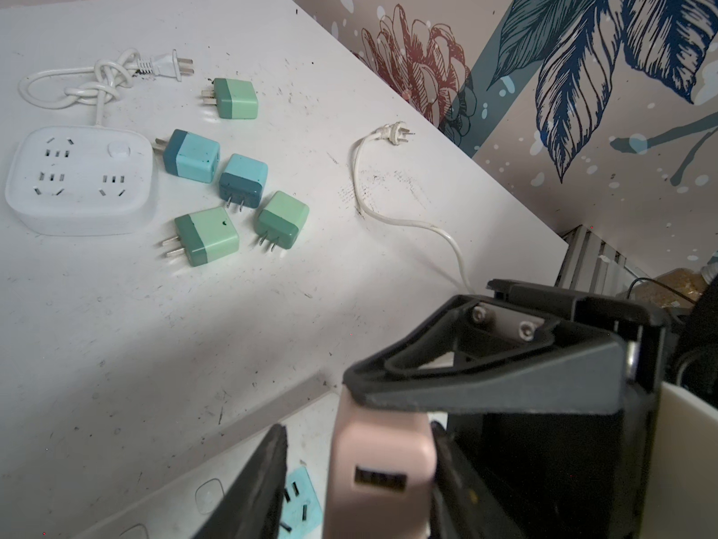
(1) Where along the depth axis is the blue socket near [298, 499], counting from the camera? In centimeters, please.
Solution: 21cm
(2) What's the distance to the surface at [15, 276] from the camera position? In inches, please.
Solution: 9in
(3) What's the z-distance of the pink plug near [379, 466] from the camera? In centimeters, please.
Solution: 7cm
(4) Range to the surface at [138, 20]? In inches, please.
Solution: 16in
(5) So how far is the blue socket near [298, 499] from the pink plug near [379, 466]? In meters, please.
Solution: 0.17m
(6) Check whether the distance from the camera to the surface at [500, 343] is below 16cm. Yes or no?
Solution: Yes
